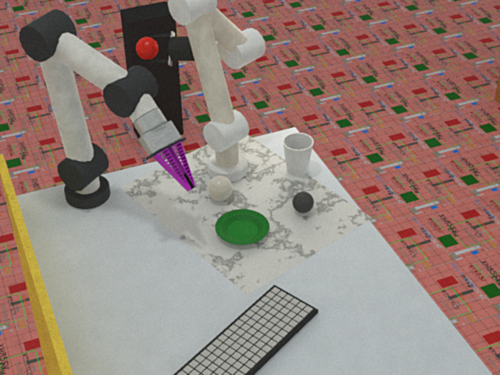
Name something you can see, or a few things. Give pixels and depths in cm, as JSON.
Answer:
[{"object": "keyboard", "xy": [252, 336], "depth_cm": 194.0}, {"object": "plate", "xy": [242, 226], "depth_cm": 224.5}]

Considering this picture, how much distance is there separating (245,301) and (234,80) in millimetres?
2392

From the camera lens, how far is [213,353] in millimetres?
1899

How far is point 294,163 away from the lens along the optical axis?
7.820 feet

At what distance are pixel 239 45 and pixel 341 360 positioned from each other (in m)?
0.890

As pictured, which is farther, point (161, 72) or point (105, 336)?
point (161, 72)

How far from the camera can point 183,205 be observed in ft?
7.613

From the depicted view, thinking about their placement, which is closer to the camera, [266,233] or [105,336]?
[105,336]

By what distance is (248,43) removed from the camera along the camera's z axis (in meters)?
2.327

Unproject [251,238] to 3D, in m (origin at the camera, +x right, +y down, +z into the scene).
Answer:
(0.005, 0.130, 2.204)

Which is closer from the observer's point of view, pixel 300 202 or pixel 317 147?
pixel 300 202

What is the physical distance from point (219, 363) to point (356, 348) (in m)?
0.309

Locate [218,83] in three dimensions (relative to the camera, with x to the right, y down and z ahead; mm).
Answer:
(-82, -272, 2263)

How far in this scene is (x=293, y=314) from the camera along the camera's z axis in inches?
78.20

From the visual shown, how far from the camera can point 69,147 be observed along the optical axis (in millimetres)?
2221

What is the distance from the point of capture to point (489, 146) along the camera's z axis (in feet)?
12.618

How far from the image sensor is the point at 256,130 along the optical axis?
395.8 cm

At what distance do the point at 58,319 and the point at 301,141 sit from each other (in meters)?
0.837
